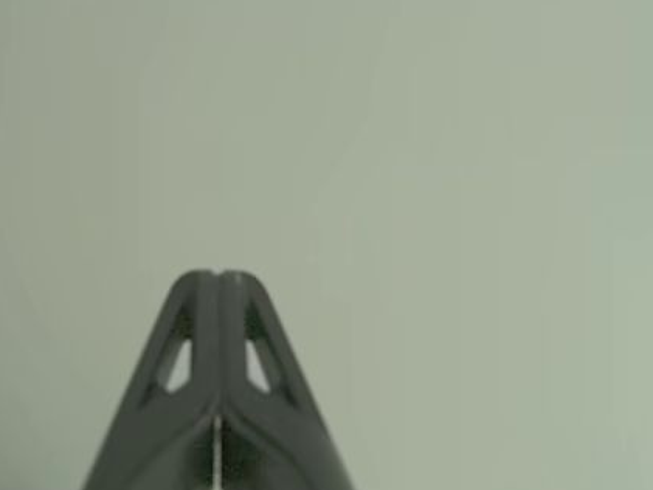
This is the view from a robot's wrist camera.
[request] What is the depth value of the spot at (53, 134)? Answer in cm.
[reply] 60.8 cm
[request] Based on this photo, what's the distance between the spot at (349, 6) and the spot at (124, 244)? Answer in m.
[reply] 0.278 m
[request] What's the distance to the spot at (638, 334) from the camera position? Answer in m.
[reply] 0.731 m
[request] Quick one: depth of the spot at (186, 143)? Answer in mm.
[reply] 618 mm
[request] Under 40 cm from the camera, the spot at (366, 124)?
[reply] no
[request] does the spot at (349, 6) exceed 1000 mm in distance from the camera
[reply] no
